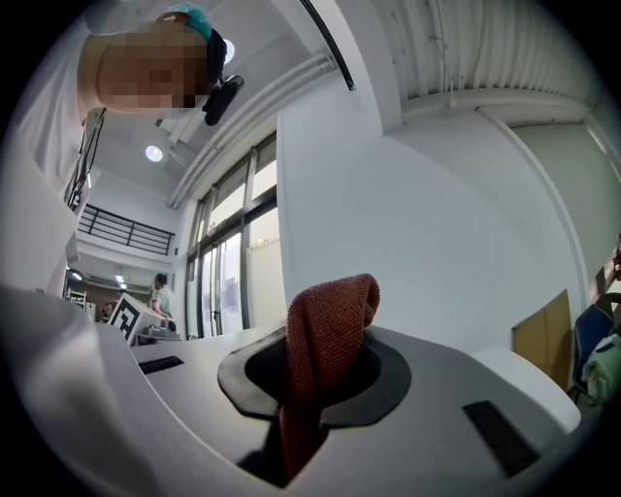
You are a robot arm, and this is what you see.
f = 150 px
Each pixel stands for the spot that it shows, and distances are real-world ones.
d(the spot at (274, 153), the spot at (351, 242)) - 2.55 m.
the spot at (294, 216) distance from viewpoint - 1.25 m.
cloth position in the image - (325, 334)
